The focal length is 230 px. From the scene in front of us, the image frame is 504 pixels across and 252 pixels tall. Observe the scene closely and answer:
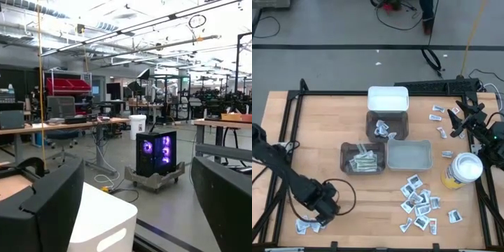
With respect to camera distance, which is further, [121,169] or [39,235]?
[121,169]

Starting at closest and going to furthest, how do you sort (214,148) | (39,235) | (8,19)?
(39,235) → (214,148) → (8,19)

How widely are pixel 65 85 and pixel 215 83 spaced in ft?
10.808

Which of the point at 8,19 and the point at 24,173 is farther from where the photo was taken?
the point at 8,19

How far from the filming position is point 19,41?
165.17 inches

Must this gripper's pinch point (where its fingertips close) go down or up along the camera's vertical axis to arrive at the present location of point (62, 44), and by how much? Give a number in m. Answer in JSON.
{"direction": "up", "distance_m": 1.738}

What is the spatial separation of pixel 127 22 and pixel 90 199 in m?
4.336

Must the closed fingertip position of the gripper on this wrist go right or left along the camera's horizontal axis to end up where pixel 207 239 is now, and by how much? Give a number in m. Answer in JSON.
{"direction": "right", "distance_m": 0.566}

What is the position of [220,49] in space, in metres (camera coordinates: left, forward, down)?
(-2.033, 5.006, -1.664)

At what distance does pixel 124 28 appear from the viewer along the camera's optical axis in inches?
170.62

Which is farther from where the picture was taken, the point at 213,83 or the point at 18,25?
the point at 213,83

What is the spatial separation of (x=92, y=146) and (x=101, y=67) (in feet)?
6.380

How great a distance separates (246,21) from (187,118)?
2.090 m

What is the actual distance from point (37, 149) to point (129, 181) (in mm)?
1509

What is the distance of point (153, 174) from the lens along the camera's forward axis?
2358mm

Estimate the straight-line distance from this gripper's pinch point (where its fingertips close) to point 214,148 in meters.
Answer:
2.487

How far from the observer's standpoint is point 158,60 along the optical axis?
17.161 ft

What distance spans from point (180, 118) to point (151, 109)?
660mm

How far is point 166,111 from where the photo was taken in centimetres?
496.9

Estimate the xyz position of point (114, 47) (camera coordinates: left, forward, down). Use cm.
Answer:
(26.6, 504.8, -174.0)

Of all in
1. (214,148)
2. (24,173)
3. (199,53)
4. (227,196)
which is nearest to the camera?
(227,196)

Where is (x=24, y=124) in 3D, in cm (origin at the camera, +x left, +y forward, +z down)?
(95.6, 208.8, -1.0)

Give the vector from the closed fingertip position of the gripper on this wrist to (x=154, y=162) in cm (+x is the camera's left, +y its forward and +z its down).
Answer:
(-30.0, 232.7, 37.2)

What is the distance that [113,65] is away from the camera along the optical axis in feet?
16.585

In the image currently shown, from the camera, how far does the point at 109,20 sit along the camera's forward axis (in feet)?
13.493

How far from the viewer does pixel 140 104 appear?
15.971ft

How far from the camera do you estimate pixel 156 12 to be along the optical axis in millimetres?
3935
